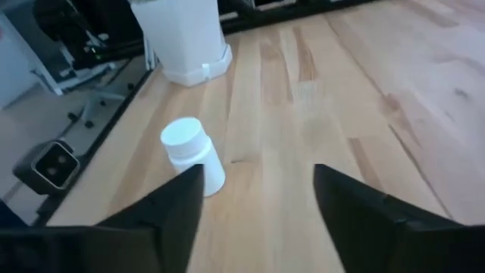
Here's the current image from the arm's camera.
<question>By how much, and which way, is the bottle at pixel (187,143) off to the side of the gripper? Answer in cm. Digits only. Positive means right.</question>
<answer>-5.3</answer>
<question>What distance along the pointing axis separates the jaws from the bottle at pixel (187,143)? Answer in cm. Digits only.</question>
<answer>8.5</answer>
